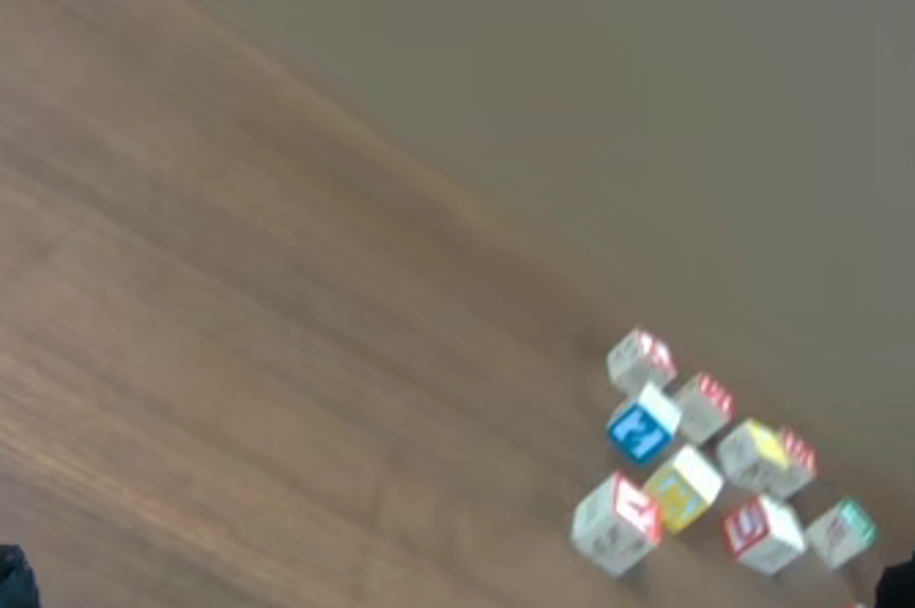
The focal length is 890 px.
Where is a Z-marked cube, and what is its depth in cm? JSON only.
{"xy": [617, 521], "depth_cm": 41.7}
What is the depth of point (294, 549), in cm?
31.8
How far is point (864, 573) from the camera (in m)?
0.611
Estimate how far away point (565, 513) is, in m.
0.439
